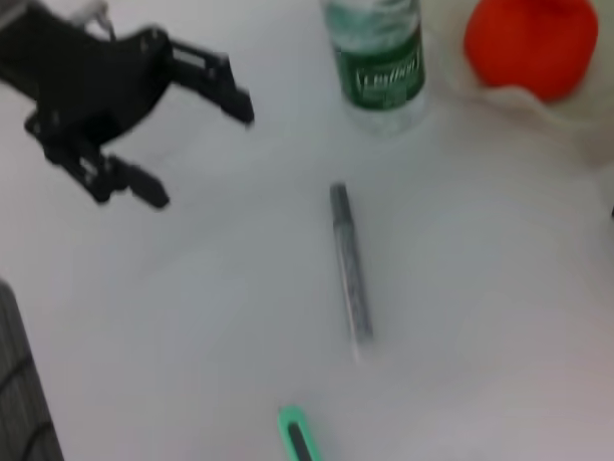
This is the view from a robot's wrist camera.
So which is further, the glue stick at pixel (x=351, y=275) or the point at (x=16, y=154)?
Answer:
The point at (x=16, y=154), by depth.
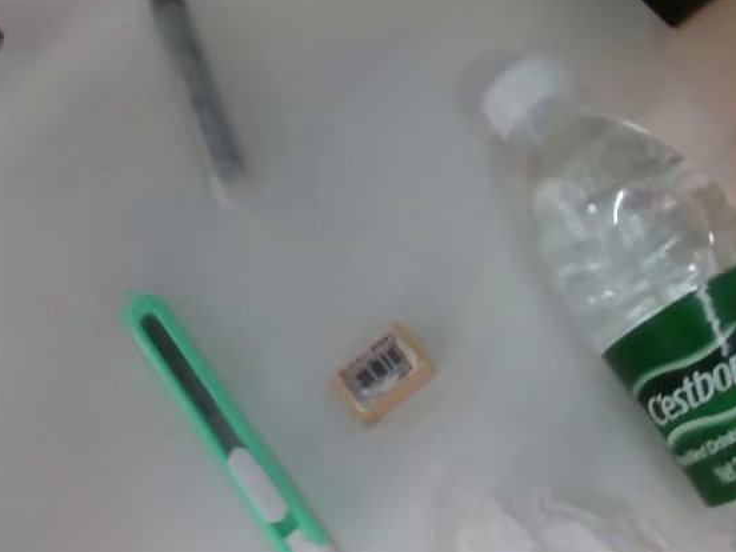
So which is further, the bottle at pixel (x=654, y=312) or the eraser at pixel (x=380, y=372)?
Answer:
The eraser, by depth.
